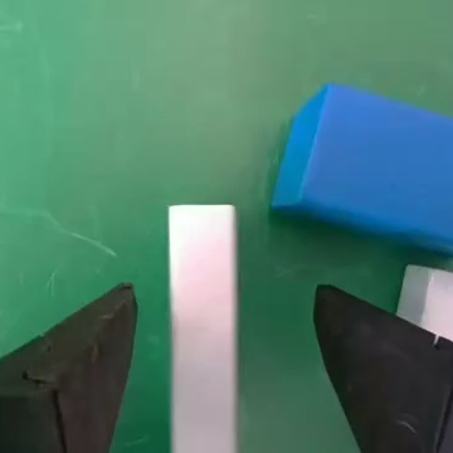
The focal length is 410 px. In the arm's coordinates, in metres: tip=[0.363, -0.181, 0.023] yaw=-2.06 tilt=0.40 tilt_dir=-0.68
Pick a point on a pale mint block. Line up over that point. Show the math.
Pale mint block: at (201, 330)
Where the gripper would land: (227, 301)
Offset right in the picture ≈ -0.008 m
Offset up in the picture ≈ -0.004 m
Picture right, in the arm's axes = (cos(yaw), sin(yaw)) = (cos(-2.06), sin(-2.06)) = (-0.470, -0.883)
Picture up, in the arm's axes = (-sin(yaw), cos(yaw)) = (0.883, -0.470)
Move = offset right × picture right + offset up × picture up = -0.008 × (-0.470, -0.883) + (-0.004) × (0.883, -0.470) = (0.000, 0.009) m
Goal = tip + move = (0.363, -0.181) + (0.000, 0.009) = (0.363, -0.172) m
Distance to move = √(0.000² + 0.009²) = 0.009 m
Lined up already (within 0.02 m)? 0.009 < 0.02, so yes
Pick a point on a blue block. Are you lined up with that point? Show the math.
Blue block: at (419, 170)
Where the gripper would land: (227, 301)
Offset right in the picture ≈ 0.038 m
Offset up in the picture ≈ 0.031 m
Picture right, in the arm's axes = (cos(yaw), sin(yaw)) = (cos(-2.06), sin(-2.06)) = (-0.470, -0.883)
Picture up, in the arm's axes = (-sin(yaw), cos(yaw)) = (0.883, -0.470)
Move = offset right × picture right + offset up × picture up = 0.038 × (-0.470, -0.883) + 0.031 × (0.883, -0.470) = (0.010, -0.048) m
Goal = tip + move = (0.363, -0.181) + (0.010, -0.048) = (0.373, -0.229) m
Distance to move = √(0.010² + (-0.048)²) = 0.049 m
Lined up (within 0.02 m)? 0.049 ≥ 0.02, so no
